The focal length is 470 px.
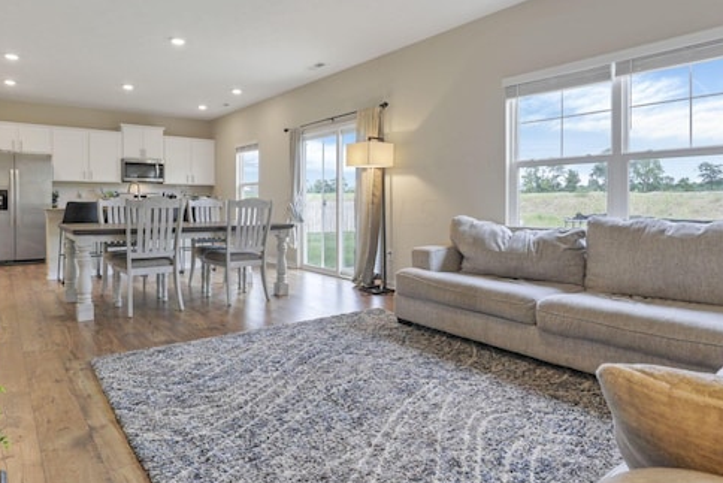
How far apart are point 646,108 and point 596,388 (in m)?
1.94

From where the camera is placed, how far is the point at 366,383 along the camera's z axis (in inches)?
99.3

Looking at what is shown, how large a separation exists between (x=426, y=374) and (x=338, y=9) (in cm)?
294

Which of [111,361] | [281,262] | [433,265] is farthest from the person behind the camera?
[281,262]

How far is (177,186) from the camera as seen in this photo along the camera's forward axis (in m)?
8.60

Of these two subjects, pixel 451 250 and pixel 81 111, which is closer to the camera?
pixel 451 250

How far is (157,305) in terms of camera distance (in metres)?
4.19

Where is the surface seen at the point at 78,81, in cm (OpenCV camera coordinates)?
(-373, -211, 590)

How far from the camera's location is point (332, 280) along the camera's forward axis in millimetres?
5672

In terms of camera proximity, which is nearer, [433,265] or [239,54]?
[433,265]

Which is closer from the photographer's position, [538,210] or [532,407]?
[532,407]

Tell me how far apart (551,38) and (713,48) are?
1.07m

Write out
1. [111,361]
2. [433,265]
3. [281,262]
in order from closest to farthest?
1. [111,361]
2. [433,265]
3. [281,262]

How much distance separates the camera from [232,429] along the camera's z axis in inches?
79.1

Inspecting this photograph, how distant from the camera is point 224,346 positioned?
3074mm

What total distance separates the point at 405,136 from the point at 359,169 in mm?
774

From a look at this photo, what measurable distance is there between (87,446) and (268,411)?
28.7 inches

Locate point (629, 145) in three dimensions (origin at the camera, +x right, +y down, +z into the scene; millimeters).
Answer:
(1857, -671, 3307)

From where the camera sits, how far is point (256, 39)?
4476mm

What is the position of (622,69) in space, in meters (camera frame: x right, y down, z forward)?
(1.79, -1.19, 3.24)

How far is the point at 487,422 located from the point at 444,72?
10.8 ft

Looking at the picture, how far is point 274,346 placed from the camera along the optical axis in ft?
10.1

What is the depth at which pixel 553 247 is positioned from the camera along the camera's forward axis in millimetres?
3213
